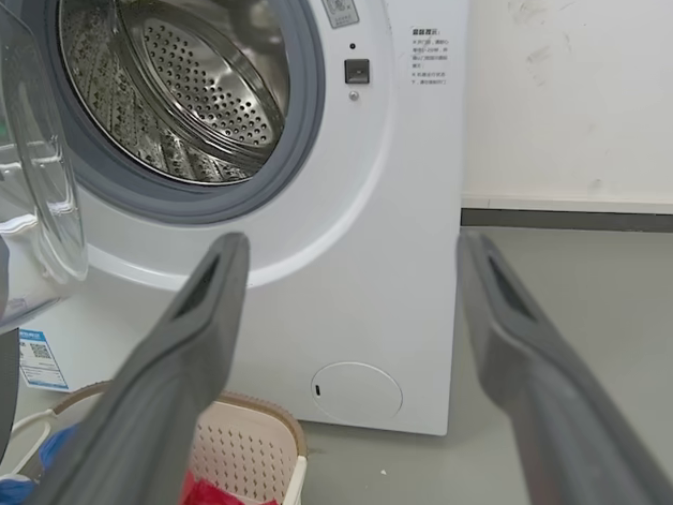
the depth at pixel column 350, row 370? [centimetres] 64.3cm or so.
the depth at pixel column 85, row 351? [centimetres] 72.1cm from the camera.
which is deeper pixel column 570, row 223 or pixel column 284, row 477 It would be pixel column 570, row 223.
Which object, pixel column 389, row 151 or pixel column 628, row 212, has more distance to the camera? Pixel column 628, row 212 sits farther back.
